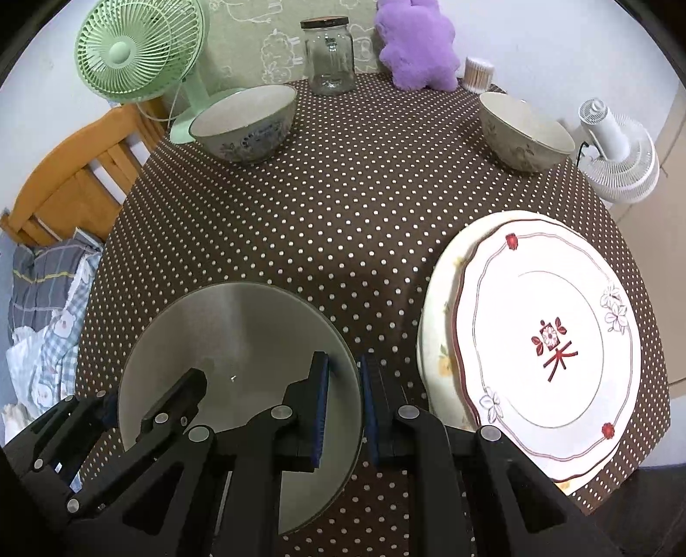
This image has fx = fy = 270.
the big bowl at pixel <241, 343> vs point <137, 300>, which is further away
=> Probably point <137, 300>.
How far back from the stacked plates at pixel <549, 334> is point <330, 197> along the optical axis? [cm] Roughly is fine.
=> It's 10 cm deeper.
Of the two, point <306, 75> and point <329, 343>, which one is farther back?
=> Point <306, 75> is more distant.
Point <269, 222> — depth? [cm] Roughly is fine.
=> About 23 cm.
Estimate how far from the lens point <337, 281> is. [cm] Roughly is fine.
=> About 20 cm.
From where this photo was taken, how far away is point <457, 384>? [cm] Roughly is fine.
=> It's about 12 cm away.
